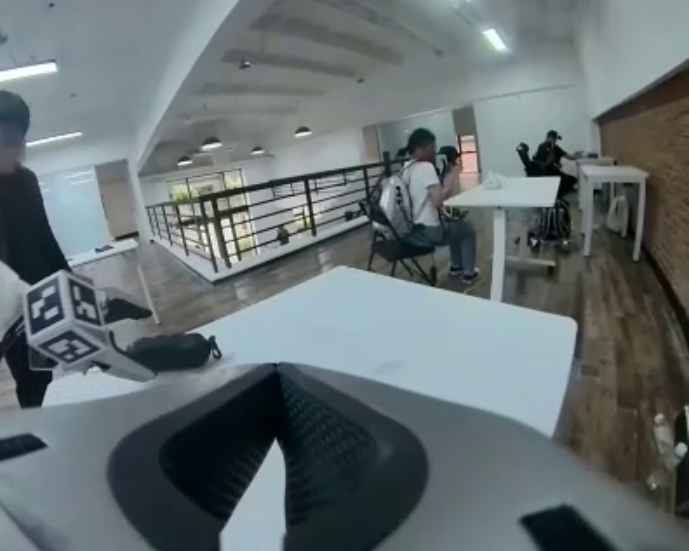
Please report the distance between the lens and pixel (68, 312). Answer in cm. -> 16.8
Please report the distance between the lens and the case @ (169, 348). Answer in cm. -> 38.1
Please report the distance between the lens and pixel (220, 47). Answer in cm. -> 114.4
